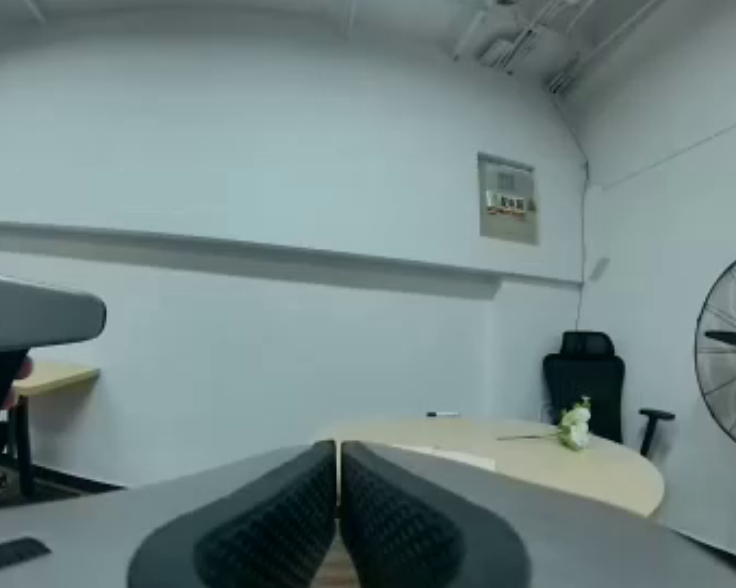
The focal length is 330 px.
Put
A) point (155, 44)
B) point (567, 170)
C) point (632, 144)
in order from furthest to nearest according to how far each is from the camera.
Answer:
point (567, 170) → point (632, 144) → point (155, 44)

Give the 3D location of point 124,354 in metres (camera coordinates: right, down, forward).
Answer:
(-1.305, 0.347, 1.492)

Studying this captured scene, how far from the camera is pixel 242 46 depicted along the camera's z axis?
1654mm

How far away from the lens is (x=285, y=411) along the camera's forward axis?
1.692 metres

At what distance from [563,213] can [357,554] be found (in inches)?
100.66

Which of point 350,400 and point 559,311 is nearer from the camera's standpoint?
point 350,400

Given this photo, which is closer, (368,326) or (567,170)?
(368,326)

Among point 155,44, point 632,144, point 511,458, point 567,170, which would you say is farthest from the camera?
point 567,170

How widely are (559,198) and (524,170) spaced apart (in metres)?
0.327

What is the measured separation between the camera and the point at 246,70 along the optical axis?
5.406 ft

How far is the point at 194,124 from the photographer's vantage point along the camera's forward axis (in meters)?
1.543

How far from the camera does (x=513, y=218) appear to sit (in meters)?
2.042

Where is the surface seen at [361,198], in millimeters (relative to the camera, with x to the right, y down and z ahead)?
(-31, -523, 1746)

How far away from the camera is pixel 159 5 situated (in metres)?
1.506

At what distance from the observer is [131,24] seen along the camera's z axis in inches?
57.76

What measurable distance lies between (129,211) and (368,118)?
1.457 m

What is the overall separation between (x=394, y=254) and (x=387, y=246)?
2.31 inches

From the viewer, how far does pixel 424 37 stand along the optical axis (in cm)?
200.0

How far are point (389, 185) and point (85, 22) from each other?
2483 mm

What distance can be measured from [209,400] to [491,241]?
1.858 metres

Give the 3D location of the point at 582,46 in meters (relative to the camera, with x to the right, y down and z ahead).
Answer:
(1.648, -1.804, 1.854)

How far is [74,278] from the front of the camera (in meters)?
1.434

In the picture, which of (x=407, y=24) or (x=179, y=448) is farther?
(x=407, y=24)
